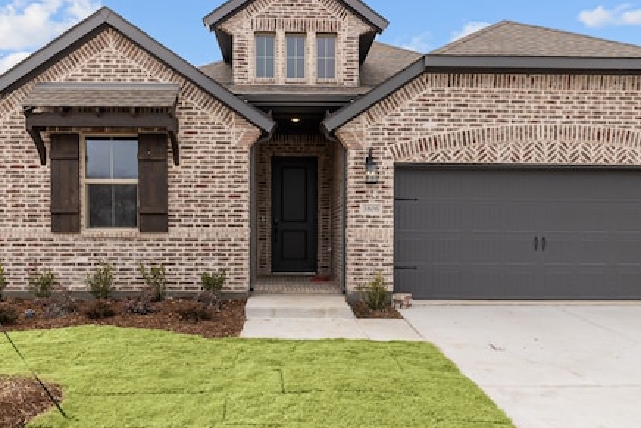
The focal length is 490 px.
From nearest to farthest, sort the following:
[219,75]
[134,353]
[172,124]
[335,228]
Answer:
[134,353]
[172,124]
[335,228]
[219,75]

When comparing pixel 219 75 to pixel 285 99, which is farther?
pixel 219 75

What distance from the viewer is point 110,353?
538 cm

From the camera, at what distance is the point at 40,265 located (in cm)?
841

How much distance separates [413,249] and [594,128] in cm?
374

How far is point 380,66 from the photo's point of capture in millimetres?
11817

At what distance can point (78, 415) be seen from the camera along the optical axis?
3768mm

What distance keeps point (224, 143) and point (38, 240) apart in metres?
3.48

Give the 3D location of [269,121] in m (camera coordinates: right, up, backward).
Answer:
(-0.85, 1.57, -8.33)

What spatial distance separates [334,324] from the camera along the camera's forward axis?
22.8ft

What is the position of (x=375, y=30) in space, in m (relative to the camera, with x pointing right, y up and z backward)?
(1.22, 4.01, -10.61)

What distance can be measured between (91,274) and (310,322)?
13.1 ft

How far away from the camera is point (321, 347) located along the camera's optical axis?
564cm

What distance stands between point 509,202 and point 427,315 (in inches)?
104

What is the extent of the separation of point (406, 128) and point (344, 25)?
11.9 ft

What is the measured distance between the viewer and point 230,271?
840cm

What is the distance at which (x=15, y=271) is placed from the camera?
842cm

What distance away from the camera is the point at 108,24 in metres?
8.35

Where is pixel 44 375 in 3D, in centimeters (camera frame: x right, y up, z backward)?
(-253, -149, -464)

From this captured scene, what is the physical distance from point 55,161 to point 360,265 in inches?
211

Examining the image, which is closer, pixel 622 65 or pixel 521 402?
pixel 521 402

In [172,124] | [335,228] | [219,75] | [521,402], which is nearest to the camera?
[521,402]
